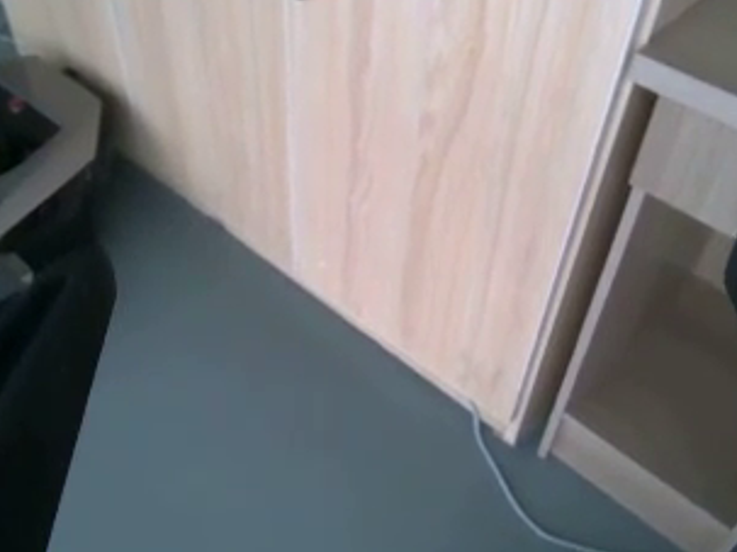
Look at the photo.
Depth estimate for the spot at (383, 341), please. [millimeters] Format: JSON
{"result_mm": 1089}
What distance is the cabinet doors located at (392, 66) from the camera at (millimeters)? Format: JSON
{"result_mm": 814}
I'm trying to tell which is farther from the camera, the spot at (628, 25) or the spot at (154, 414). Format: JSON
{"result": "spot at (154, 414)"}
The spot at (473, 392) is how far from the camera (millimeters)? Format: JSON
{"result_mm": 1014}
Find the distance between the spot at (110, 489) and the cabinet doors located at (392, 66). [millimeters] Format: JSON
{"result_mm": 617}
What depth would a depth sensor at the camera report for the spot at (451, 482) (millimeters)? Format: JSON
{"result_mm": 1013}
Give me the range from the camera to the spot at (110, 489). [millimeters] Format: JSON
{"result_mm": 987}
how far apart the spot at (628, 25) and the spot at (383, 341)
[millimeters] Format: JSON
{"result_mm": 564}
